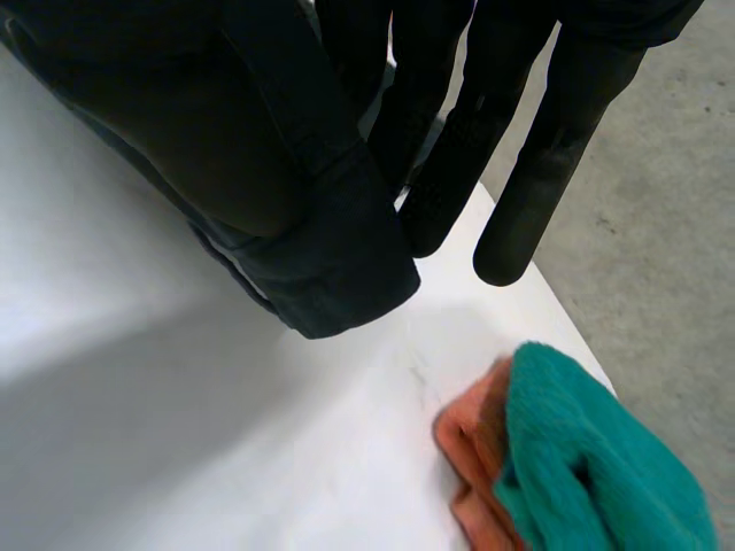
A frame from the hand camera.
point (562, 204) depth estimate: 0.619 m
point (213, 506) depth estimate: 0.200 m
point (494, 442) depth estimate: 0.294 m
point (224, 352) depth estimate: 0.241 m
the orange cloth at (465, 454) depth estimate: 0.299 m
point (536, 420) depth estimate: 0.259 m
